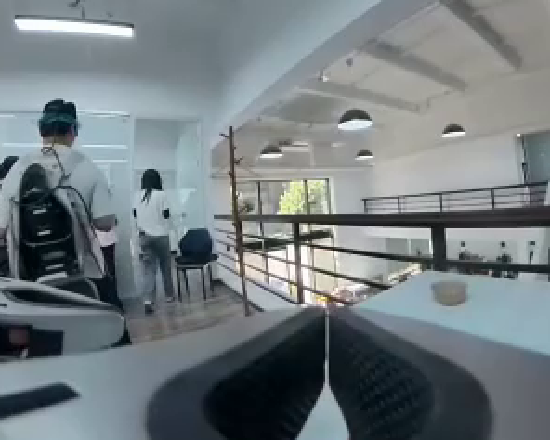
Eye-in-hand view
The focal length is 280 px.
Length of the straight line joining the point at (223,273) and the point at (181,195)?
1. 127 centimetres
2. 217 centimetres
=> 1.
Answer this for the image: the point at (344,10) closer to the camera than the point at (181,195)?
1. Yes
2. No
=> 1.
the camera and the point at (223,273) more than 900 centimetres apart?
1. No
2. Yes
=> 1.
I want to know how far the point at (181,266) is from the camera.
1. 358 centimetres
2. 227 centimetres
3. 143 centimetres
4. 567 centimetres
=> 1.
